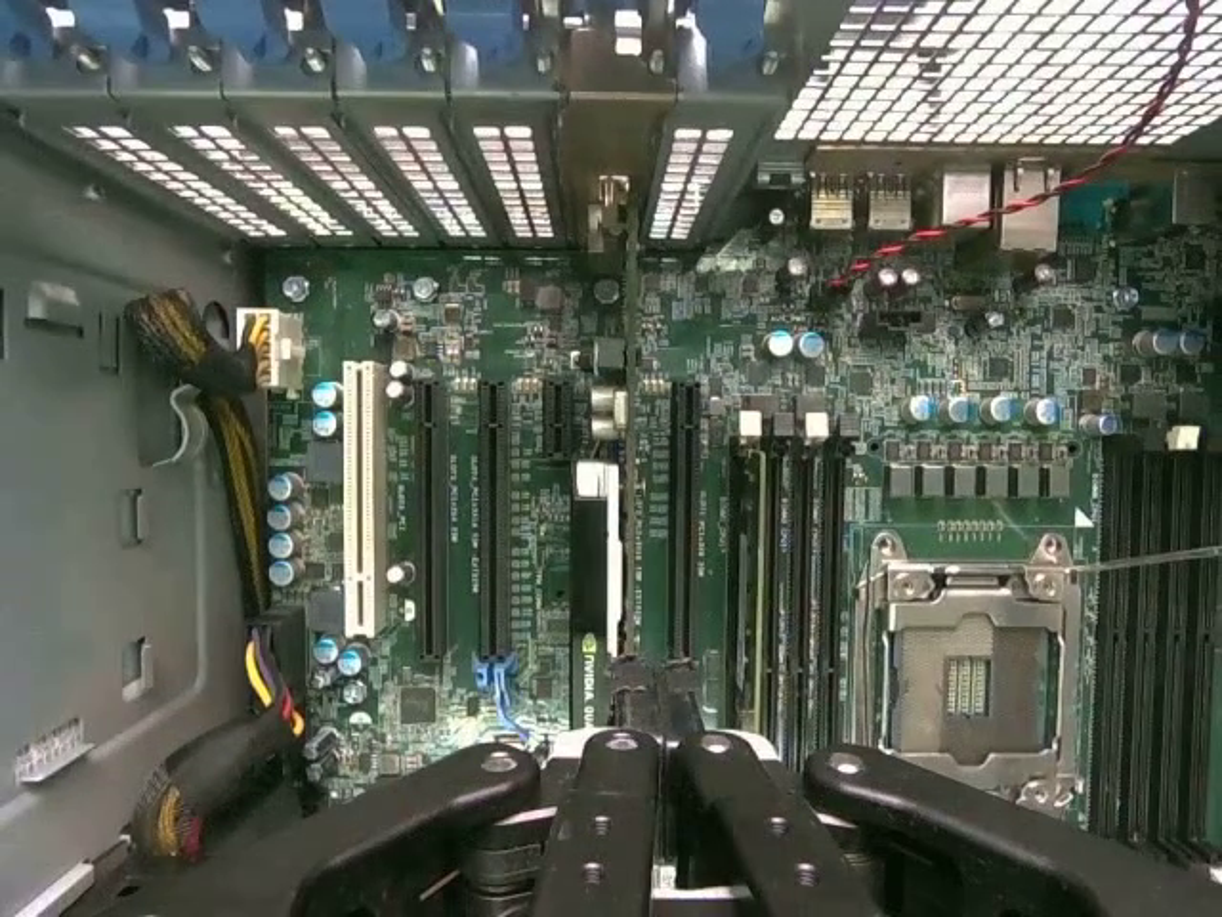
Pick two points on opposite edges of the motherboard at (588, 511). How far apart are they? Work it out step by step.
Real span ≈ 28.1 cm
Opposite edges: (272, 511), (1137, 511)
Span in the image = 1137 − 272 = 865 px
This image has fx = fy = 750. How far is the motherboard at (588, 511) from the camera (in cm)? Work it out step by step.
Distance from the camera = focal length × real span / span in the image = 750 × 28.1 / 865 = 24.4 cm
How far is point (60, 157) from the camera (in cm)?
15.9
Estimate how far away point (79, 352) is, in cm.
16.6
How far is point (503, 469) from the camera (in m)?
0.243
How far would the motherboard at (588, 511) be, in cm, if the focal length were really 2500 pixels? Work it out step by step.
Distance from the camera = focal length × real span / span in the image = 2500 × 28.1 / 865 = 81.2 cm
